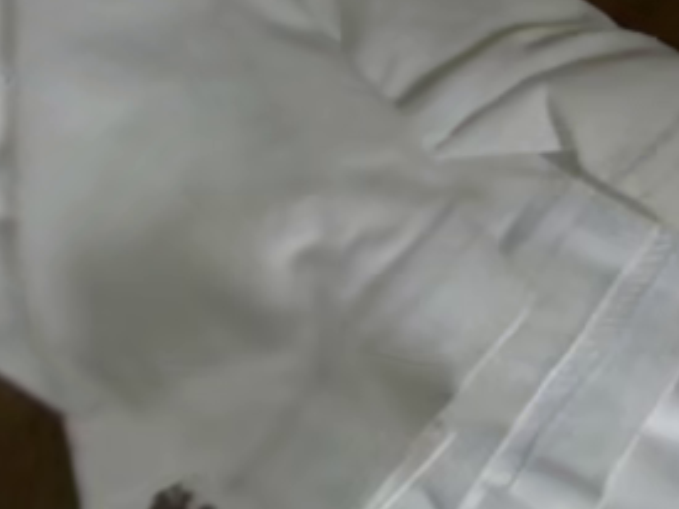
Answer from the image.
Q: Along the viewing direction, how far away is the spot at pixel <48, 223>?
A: around 0.155 m
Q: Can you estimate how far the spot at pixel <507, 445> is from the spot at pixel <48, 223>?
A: around 0.097 m
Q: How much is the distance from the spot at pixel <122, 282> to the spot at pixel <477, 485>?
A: around 0.077 m
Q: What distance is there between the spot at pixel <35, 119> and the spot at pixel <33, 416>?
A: around 0.058 m
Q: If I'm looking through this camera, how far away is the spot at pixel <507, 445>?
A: around 0.148 m
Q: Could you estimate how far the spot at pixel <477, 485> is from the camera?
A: around 0.147 m
